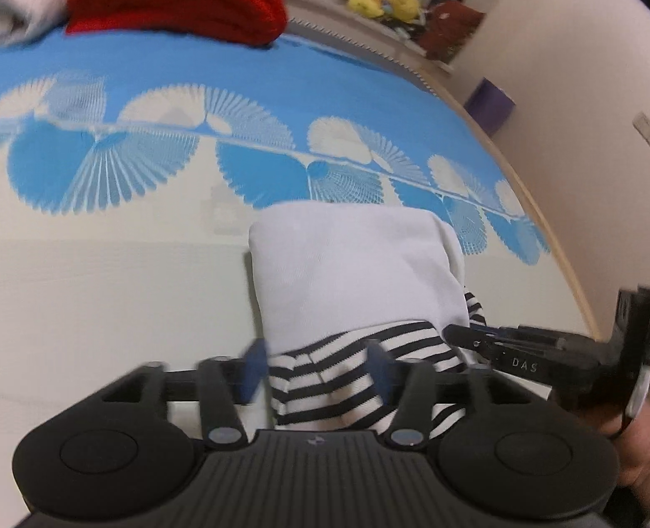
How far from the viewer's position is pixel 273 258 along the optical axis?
0.238m

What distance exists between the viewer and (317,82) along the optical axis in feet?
2.108

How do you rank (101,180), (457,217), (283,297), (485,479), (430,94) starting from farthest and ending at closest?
(430,94)
(457,217)
(101,180)
(283,297)
(485,479)

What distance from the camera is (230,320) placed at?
0.811ft

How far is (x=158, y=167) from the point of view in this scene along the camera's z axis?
12.21 inches

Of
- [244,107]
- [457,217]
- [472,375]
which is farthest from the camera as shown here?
[457,217]

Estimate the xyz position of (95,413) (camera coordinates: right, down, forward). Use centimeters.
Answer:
(-5.7, 3.7, 5.5)

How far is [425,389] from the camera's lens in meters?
0.082

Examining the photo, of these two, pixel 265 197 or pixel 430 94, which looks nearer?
pixel 265 197

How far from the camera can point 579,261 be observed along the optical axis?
968 millimetres

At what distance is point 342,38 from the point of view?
1.035 meters

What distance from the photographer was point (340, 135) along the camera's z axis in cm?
52.9

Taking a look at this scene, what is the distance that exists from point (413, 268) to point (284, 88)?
48.0cm

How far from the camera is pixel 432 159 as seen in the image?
0.666m

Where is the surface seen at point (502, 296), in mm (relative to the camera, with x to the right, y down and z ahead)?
(318, 57, 490)

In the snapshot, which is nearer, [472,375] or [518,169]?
[472,375]

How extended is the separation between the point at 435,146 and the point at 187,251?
27.17 inches

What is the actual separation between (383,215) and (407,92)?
871 millimetres

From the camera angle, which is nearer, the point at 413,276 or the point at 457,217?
the point at 413,276

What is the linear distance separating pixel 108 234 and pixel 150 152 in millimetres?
136

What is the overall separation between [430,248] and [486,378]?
22.0 cm

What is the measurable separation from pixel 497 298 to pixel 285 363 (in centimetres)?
42.3

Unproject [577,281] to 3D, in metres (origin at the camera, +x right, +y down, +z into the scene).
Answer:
(0.814, 0.049, 0.756)
